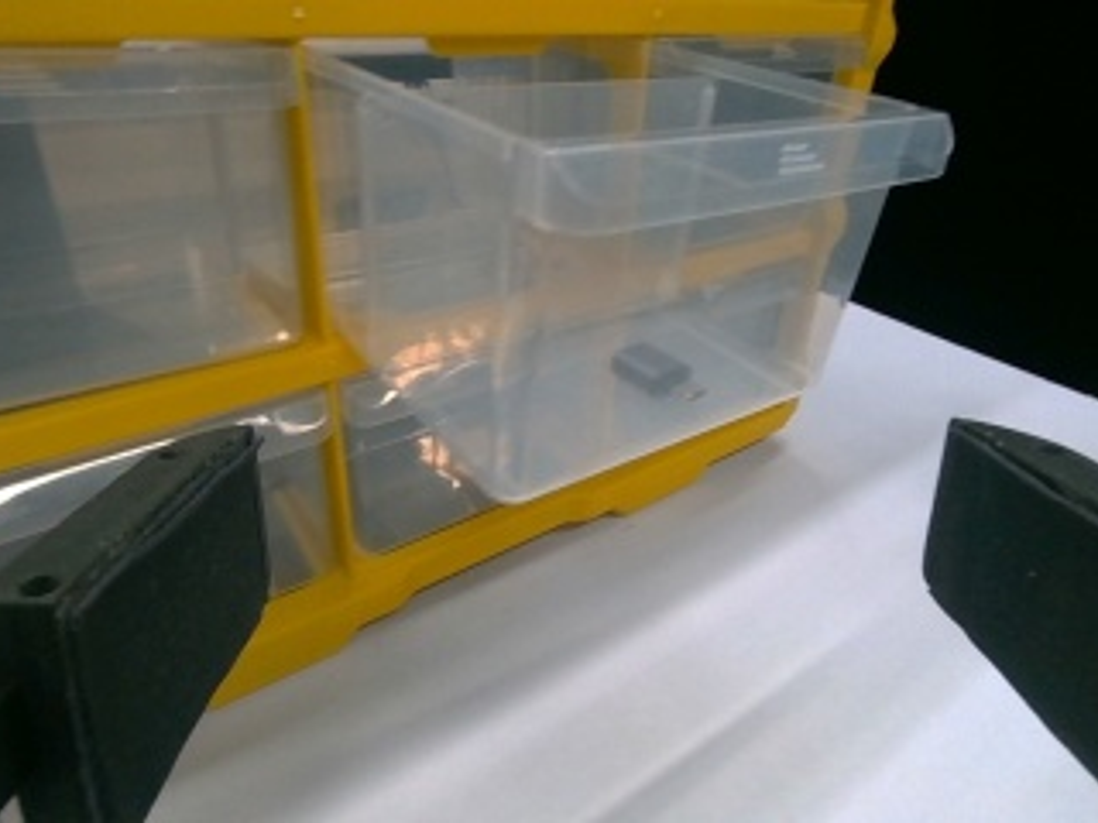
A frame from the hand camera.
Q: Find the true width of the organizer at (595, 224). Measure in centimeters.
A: 14.3
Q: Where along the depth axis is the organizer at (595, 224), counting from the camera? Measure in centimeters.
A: 12.3
